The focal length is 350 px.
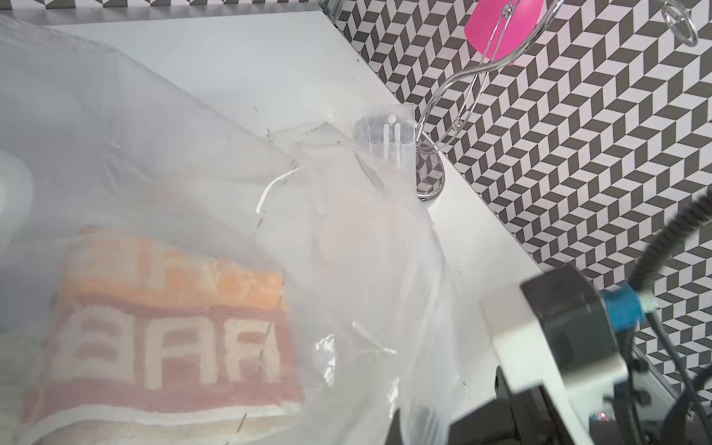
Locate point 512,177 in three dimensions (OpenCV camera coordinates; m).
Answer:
(0.297, -0.078, 0.627)

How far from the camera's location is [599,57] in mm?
470

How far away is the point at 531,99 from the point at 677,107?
0.639 ft

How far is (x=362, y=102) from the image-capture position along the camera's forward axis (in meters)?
0.578

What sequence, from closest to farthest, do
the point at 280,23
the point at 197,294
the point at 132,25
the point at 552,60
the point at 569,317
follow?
1. the point at 569,317
2. the point at 197,294
3. the point at 132,25
4. the point at 552,60
5. the point at 280,23

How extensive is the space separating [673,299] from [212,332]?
27.67 inches

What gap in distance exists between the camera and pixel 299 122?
48.9 cm

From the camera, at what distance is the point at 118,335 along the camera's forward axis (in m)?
0.230

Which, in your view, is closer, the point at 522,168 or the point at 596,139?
the point at 596,139

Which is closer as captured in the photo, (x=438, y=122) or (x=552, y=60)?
(x=552, y=60)

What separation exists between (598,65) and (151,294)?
0.602m

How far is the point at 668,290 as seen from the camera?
543 millimetres

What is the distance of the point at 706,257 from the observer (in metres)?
0.493

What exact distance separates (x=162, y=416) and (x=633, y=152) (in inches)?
25.38

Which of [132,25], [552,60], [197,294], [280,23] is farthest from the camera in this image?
[280,23]

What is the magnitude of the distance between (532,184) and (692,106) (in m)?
0.239

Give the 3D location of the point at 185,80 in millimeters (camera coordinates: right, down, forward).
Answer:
(-200, -159, 435)

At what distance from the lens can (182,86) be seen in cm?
42.9

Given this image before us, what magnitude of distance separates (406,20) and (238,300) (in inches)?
20.85

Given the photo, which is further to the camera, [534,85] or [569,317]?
[534,85]

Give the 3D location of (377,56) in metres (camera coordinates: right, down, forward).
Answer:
(0.047, -0.295, 0.656)

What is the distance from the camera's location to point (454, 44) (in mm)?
567

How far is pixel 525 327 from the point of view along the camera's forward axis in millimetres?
132
